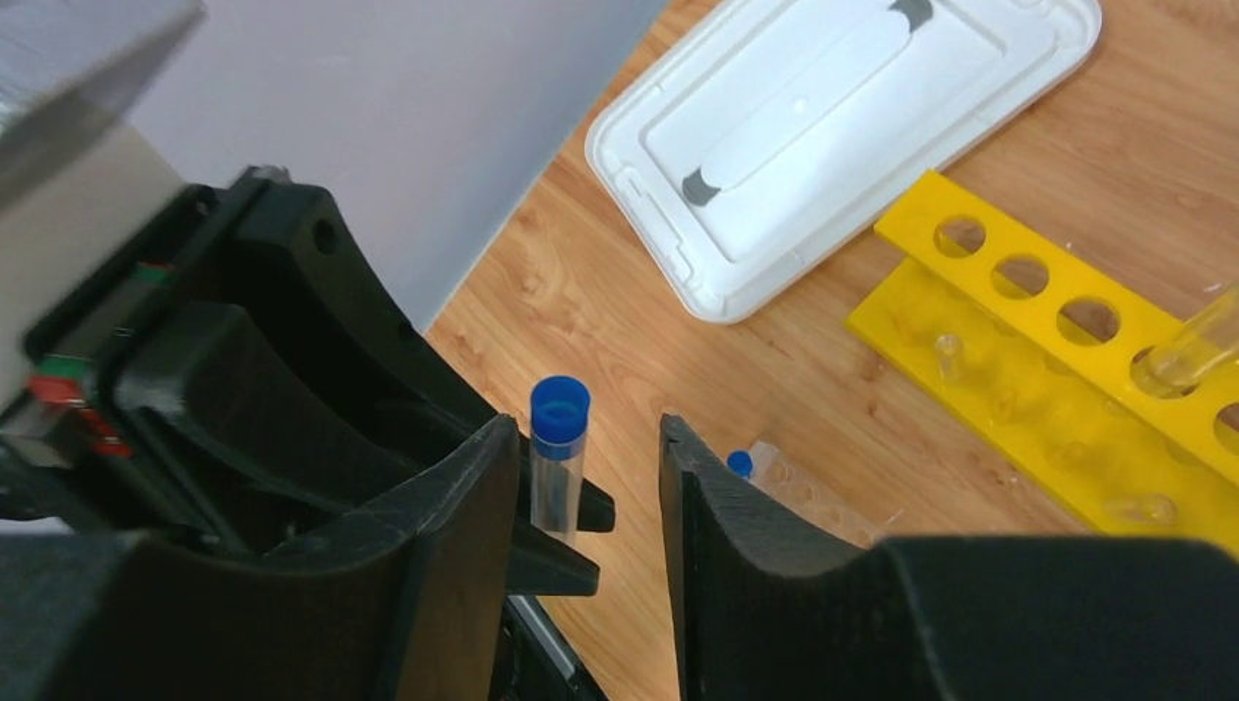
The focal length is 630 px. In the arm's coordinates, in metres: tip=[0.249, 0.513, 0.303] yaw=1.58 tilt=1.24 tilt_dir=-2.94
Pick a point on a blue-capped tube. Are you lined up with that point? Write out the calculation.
Blue-capped tube: at (561, 395)
Spot straight below the gripper: (588, 429)
Offset right in the image ~ 0.004 m
Offset up in the image ~ 0.004 m
Image right, in the arm's axes = (cos(yaw), sin(yaw)) = (cos(1.58), sin(1.58)) = (-0.009, 1.000)
Image up, in the arm's axes = (-sin(yaw), cos(yaw)) = (-1.000, -0.009)
Move = offset right * image right + offset up * image up = 0.004 * (-0.009, 1.000) + 0.004 * (-1.000, -0.009) = (-0.004, 0.004) m
Target = tip + move = (0.249, 0.513) + (-0.004, 0.004) = (0.245, 0.517) m
Length of the move = sqrt((-0.004)**2 + 0.004**2) = 0.006 m
Lined up (within 0.02 m)? 0.006 < 0.02, so yes
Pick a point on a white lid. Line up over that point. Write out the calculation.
White lid: at (814, 98)
Spot straight below the gripper: (588, 429)
Offset right in the image ~ 0.024 m
Offset up in the image ~ 0.276 m
Image right, in the arm's axes = (cos(yaw), sin(yaw)) = (cos(1.58), sin(1.58)) = (-0.009, 1.000)
Image up, in the arm's axes = (-sin(yaw), cos(yaw)) = (-1.000, -0.009)
Move = offset right * image right + offset up * image up = 0.024 * (-0.009, 1.000) + 0.276 * (-1.000, -0.009) = (-0.276, 0.022) m
Target = tip + move = (0.249, 0.513) + (-0.276, 0.022) = (-0.027, 0.535) m
Length of the move = sqrt((-0.276)**2 + 0.022**2) = 0.277 m
Already lined up (within 0.02 m)? 0.277 >= 0.02, so no
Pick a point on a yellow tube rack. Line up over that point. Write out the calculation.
Yellow tube rack: at (1060, 354)
Spot straight below the gripper: (588, 429)
Offset right in the image ~ 0.120 m
Offset up in the image ~ 0.053 m
Image right, in the arm's axes = (cos(yaw), sin(yaw)) = (cos(1.58), sin(1.58)) = (-0.009, 1.000)
Image up, in the arm's axes = (-sin(yaw), cos(yaw)) = (-1.000, -0.009)
Move = offset right * image right + offset up * image up = 0.120 * (-0.009, 1.000) + 0.053 * (-1.000, -0.009) = (-0.054, 0.120) m
Target = tip + move = (0.249, 0.513) + (-0.054, 0.120) = (0.195, 0.633) m
Length of the move = sqrt((-0.054)**2 + 0.120**2) = 0.132 m
Already lined up (within 0.02 m)? 0.132 >= 0.02, so no
